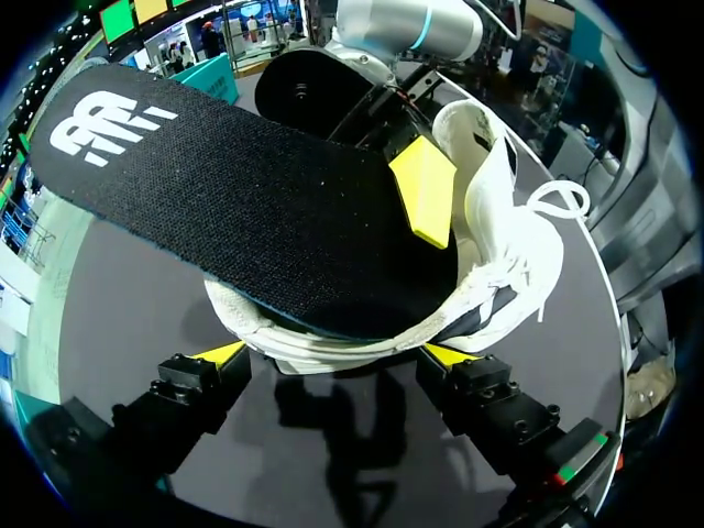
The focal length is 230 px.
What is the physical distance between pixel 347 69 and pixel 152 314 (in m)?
0.291

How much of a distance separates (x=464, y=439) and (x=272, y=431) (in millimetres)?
157

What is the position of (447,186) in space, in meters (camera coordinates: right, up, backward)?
(0.040, 0.030, -0.081)

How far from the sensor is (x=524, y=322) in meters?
0.174

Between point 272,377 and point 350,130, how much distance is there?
7.46 inches

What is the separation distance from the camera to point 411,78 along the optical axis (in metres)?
0.103

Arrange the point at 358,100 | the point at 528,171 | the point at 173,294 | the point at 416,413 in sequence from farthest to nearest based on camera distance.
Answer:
the point at 528,171 > the point at 173,294 > the point at 416,413 > the point at 358,100

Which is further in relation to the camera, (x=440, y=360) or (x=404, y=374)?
(x=404, y=374)

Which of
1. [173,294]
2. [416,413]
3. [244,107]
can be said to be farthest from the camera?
[244,107]

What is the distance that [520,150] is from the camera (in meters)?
0.322

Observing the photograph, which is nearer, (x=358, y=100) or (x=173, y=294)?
(x=358, y=100)

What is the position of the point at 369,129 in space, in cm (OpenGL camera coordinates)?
(1.5, 8.1, -12.4)

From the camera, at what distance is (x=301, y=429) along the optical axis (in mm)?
144

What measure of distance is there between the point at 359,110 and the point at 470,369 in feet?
0.486

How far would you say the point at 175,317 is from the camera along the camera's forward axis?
18.8 cm

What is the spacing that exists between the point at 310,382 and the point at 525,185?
0.391 metres

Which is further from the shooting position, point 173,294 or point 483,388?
point 173,294

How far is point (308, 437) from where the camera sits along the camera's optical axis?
14.1 centimetres

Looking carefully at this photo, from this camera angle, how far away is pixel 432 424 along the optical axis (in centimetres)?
14.2

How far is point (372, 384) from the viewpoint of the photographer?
16.1 centimetres

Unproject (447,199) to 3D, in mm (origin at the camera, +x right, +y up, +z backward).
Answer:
(39, 24, -81)

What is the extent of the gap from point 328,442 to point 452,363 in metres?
0.125

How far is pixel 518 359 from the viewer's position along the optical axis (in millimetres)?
158
